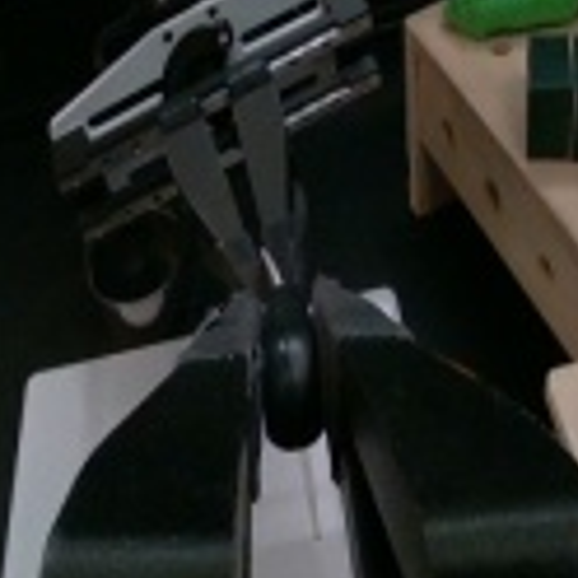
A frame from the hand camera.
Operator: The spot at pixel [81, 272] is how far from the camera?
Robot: 570 millimetres
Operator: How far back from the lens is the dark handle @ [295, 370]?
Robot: 127 millimetres
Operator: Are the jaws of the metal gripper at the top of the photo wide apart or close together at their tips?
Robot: Close together
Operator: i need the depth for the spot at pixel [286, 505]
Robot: 436 millimetres
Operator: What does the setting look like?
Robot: It is a dim indoor space with robot grippers, a light wooden structure on the right and a white flat surface below.
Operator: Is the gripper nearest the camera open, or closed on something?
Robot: It is closed on a dark, rounded object held between its two fingers.
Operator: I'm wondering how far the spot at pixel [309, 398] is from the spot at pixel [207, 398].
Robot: 29 millimetres
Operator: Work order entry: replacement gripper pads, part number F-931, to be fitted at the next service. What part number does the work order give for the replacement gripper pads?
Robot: The part number given is F-931.
